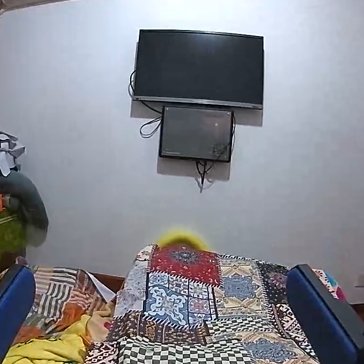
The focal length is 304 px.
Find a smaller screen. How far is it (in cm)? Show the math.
Position in the image: (197, 133)
Edges: (159, 133), (233, 138)
Size in pixels = sqrt((233 - 159)**2 + (138 - 133)**2) = 74 px
Actual size ~ 40.8 cm
Depth = focal length * actual size / size in pixels = 304 * 40.8 / 74 = 167.6 cm
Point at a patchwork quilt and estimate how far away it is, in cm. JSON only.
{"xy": [209, 332], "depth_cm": 69.6}
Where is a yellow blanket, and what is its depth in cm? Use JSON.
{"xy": [41, 362], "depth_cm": 51.5}
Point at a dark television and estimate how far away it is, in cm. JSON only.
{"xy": [199, 69], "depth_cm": 161.0}
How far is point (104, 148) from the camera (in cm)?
177.1
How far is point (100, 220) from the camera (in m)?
1.812
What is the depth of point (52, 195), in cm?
182.9
